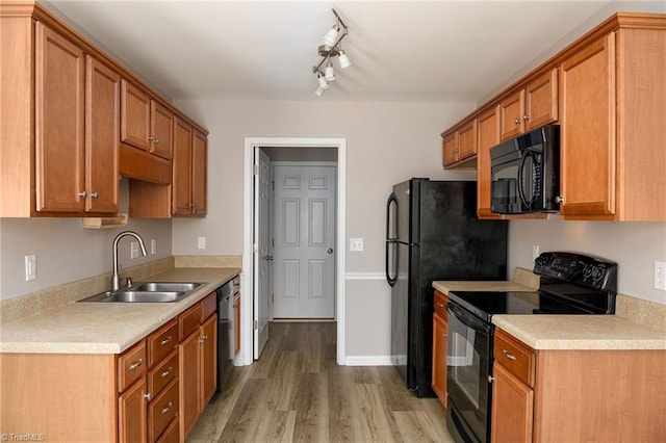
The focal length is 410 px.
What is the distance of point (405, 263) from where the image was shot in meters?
3.20

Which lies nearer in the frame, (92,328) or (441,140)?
(92,328)

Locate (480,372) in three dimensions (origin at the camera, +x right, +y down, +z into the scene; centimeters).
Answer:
(76, 79, 212)

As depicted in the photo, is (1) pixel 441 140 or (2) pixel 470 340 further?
(1) pixel 441 140

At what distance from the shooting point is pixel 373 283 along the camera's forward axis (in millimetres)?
3748

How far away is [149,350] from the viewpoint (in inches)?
72.6

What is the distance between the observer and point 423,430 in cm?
265

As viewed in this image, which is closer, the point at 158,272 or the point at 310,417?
the point at 310,417

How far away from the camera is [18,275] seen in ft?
6.11

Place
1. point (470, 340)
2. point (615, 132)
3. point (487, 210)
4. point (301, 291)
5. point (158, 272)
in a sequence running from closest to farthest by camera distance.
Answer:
1. point (615, 132)
2. point (470, 340)
3. point (487, 210)
4. point (158, 272)
5. point (301, 291)

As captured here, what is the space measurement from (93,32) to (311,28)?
4.16 ft

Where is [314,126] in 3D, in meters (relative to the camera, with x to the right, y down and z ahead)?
(-0.17, -0.87, 3.71)

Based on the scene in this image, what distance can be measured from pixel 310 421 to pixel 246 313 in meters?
1.29

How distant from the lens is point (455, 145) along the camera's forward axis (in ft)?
11.0

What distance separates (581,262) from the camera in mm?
2197

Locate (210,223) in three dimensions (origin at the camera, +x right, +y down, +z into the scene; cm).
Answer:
(-111, 1, 372)

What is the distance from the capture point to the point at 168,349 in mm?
2072

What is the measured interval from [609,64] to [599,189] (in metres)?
0.49

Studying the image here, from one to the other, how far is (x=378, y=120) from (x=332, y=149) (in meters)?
1.21

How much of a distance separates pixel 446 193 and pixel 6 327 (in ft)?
8.62

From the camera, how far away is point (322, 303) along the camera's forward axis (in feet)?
17.8

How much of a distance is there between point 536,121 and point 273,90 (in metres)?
2.10

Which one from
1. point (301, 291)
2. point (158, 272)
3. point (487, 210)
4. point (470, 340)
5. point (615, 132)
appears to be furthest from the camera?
point (301, 291)
